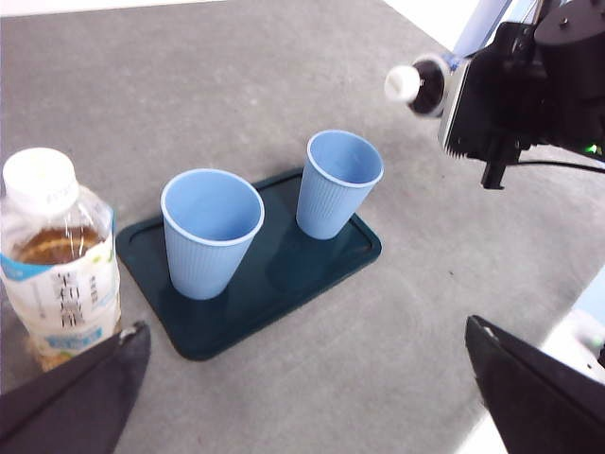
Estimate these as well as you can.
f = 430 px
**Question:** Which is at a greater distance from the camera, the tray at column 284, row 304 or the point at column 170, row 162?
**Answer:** point at column 170, row 162

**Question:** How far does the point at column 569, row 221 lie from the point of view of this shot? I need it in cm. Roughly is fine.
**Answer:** 68

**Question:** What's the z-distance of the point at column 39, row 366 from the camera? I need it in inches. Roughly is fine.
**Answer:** 14

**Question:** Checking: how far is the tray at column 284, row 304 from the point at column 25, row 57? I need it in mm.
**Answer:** 473

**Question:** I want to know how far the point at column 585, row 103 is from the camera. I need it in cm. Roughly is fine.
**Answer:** 28

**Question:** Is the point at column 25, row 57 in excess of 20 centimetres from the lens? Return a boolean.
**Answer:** true

